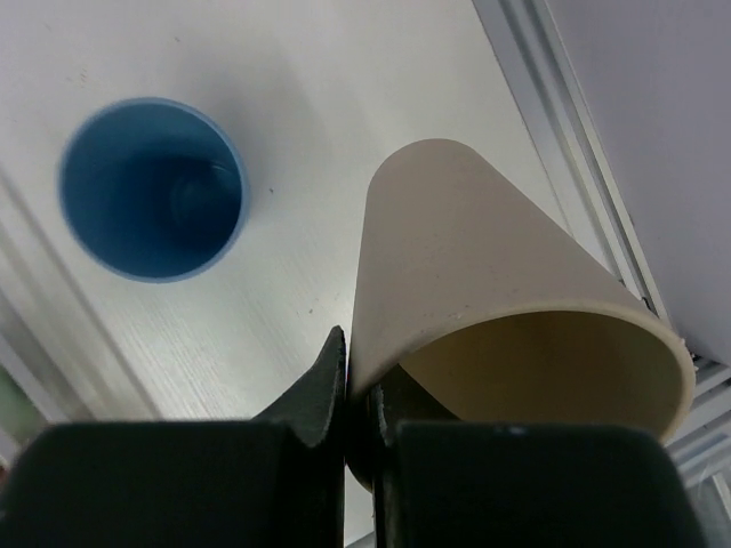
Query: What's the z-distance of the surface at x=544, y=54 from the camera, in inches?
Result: 14.4 inches
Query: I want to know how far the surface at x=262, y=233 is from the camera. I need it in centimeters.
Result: 34.4 centimeters
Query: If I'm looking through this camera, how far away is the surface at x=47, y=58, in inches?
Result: 12.2 inches
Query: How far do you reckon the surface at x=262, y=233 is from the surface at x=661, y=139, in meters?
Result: 0.323 meters
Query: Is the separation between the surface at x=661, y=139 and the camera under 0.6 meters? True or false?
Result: True
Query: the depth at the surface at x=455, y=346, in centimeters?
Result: 16.7 centimeters
